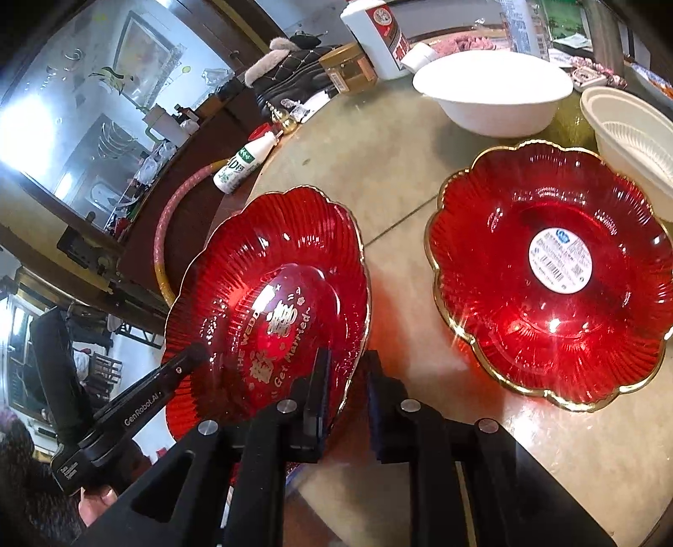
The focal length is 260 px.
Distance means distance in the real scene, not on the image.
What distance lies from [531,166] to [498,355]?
0.12 metres

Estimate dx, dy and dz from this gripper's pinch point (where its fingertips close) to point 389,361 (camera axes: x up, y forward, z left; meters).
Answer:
(-0.015, 0.048, -0.032)

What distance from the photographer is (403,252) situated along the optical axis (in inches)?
8.20

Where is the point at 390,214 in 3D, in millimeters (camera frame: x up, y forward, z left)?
(69, 230, -44)

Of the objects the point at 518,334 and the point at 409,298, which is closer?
the point at 518,334

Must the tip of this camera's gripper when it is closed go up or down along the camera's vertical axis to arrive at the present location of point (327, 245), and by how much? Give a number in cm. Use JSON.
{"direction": "up", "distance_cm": 6.6}

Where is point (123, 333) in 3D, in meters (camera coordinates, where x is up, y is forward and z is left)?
(-0.386, 1.661, 1.952)

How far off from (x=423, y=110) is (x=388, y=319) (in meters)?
0.29

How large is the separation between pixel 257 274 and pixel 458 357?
0.559 feet

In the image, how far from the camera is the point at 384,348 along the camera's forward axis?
18.3 centimetres

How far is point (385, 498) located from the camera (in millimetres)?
133

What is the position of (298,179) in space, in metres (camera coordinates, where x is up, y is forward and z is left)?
(0.154, 0.334, 0.063)

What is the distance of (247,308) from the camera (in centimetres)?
20.9

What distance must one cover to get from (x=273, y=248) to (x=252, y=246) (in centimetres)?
2.1

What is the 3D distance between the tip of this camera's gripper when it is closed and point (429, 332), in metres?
0.07

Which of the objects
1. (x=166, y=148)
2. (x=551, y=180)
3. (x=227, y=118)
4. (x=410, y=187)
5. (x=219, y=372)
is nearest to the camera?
(x=551, y=180)

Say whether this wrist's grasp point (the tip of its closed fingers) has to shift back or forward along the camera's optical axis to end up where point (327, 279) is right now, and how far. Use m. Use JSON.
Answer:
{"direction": "forward", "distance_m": 0.049}

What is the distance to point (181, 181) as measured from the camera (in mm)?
900

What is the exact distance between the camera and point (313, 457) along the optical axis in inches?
2.57

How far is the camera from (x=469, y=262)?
130mm

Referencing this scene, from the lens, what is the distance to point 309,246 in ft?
0.60

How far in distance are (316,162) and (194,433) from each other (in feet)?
1.15

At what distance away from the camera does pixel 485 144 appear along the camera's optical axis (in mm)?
209

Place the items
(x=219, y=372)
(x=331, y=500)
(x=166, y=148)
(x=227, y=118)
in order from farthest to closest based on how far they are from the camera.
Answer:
(x=227, y=118), (x=166, y=148), (x=219, y=372), (x=331, y=500)

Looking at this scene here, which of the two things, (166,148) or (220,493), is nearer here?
(220,493)

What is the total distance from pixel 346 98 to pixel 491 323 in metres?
0.48
